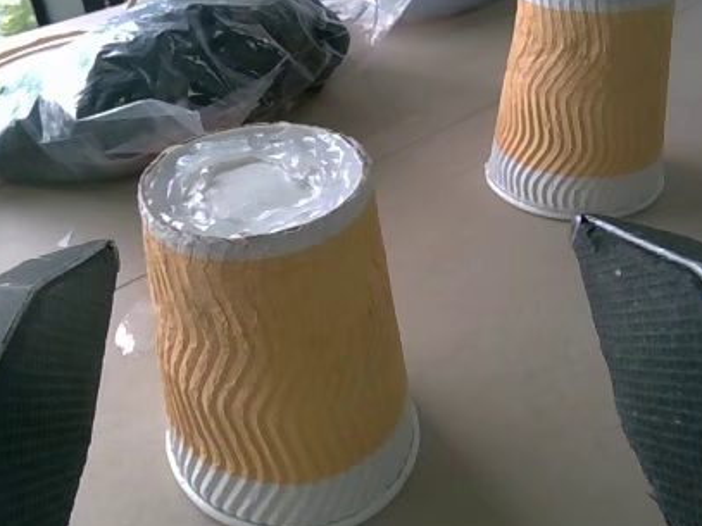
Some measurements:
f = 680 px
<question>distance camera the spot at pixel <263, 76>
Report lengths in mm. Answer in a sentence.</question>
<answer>From the viewpoint of this photo, the spot at pixel <263, 76> is 332 mm away.</answer>
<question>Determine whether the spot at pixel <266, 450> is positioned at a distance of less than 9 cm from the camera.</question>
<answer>no</answer>
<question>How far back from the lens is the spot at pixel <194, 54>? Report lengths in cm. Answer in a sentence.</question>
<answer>From the lens, the spot at pixel <194, 54> is about 31.1 cm away.</answer>
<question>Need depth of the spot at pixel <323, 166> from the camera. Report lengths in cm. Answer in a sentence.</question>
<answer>The camera sees the spot at pixel <323, 166> at a depth of 15.8 cm.</answer>
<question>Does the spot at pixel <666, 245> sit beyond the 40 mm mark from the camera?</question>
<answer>yes</answer>
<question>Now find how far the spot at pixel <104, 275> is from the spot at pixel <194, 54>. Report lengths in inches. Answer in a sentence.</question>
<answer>The direct distance between the spot at pixel <194, 54> and the spot at pixel <104, 275> works out to 9.6 in.</answer>
